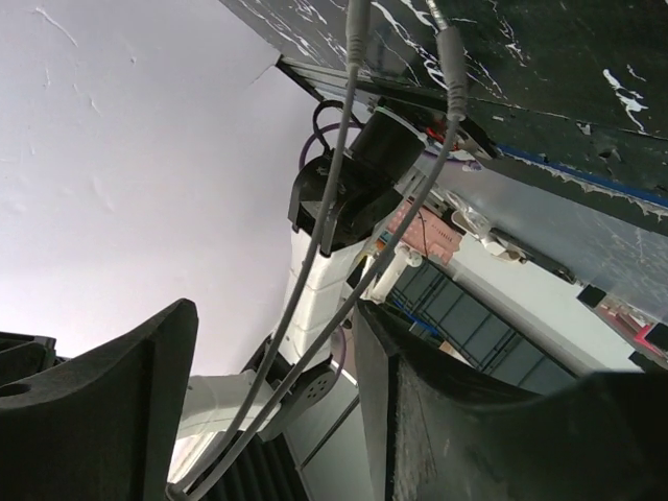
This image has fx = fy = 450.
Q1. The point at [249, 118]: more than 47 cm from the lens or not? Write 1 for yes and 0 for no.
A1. 1

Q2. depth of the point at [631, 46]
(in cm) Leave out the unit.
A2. 16.2

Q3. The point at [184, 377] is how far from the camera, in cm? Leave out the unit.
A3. 12.5

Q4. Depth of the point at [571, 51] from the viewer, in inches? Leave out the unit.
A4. 7.4

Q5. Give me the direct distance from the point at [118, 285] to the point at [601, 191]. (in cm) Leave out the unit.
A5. 68.4

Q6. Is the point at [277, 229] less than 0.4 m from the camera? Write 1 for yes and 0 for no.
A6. 0

